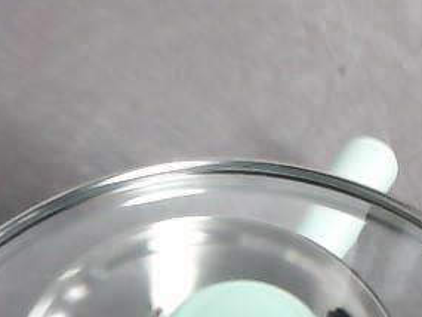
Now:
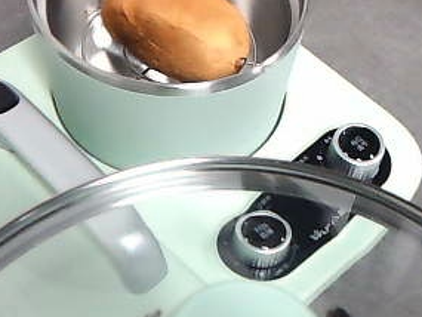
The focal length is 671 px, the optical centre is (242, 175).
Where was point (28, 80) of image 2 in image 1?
out of view
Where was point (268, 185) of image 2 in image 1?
moved
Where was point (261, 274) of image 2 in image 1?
out of view
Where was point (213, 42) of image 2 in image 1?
out of view
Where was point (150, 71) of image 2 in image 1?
out of view
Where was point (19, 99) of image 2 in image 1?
out of view
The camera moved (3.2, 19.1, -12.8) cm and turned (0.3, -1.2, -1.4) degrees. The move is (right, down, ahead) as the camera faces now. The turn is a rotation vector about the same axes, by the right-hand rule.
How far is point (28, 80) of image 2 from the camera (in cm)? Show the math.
Same point in image 1: out of view, so can't triangulate
Depth by eye ≈ 43.2 cm
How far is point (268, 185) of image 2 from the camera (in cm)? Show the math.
Same point in image 1: it moved, so can't triangulate
Depth by eye ≈ 18.5 cm
